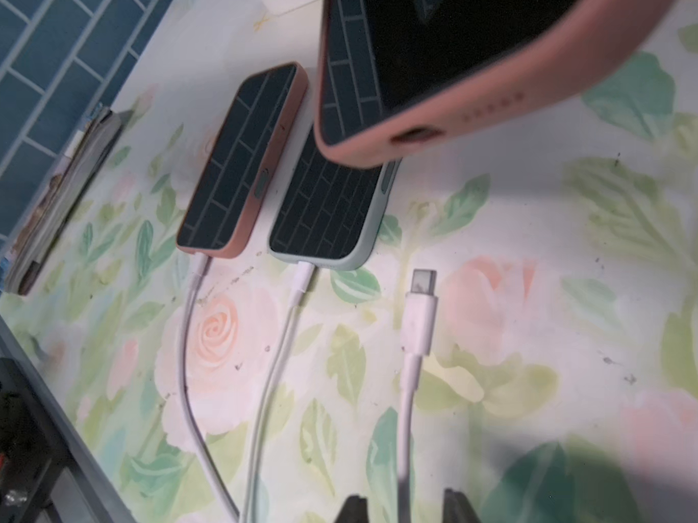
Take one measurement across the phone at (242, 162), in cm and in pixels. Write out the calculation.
Real span: about 15.0 cm
Endpoints: (206, 253), (281, 65)
Apparent span = sqrt((281 - 206)^2 + (253 - 65)^2) = 202 px
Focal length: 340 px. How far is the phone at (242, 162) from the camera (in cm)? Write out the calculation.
Depth = focal length * real span / apparent span = 340 * 15.0 / 202 = 25.2 cm
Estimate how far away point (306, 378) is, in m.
0.18
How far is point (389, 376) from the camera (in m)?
0.16
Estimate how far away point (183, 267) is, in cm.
26.8
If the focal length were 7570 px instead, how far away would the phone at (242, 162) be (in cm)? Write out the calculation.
Depth = focal length * real span / apparent span = 7570 * 15.0 / 202 = 562.1 cm
